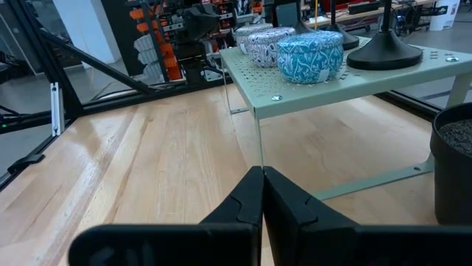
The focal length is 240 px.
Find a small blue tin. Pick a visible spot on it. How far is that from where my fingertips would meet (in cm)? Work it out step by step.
Where the fingertips would meet: at (260, 174), depth ≈ 10.9 cm
Small blue tin: at (310, 51), depth ≈ 20.5 cm
Ahead = object depth - fingertip depth = 20.5 - 10.9 = 9.6 cm
Right of the fingertips ≈ 5.3 cm
Down from the fingertips ≈ -9.0 cm
Distance = √(ahead² + right² + down²) = √(9.6² + 5.3² + (-9.0)²) = 14.2 cm
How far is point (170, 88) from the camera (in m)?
0.714
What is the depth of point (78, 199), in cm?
35.5
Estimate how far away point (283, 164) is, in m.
0.345
